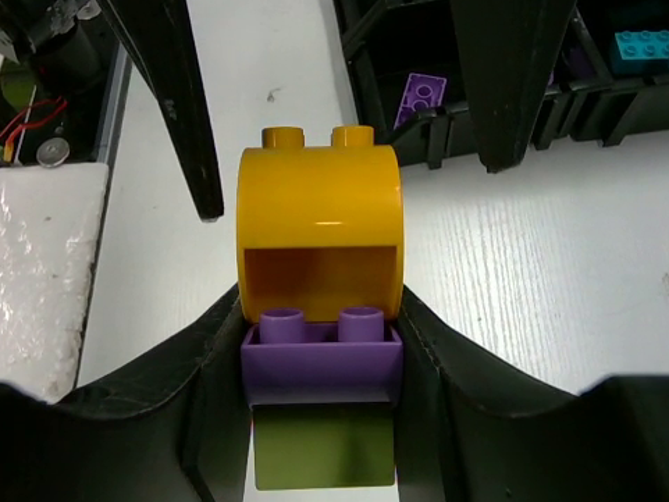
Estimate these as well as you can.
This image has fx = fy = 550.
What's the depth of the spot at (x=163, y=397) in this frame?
7.2 cm
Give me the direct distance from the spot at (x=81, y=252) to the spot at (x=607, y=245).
41.4 cm
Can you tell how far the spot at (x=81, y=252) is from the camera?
44.0 cm
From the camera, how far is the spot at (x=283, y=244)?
10.4 cm
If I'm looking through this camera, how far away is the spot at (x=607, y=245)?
42.1 cm
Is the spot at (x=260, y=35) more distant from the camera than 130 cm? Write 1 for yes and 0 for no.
0
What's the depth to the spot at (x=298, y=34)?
52.4 cm
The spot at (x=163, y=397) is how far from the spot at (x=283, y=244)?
4.0 cm
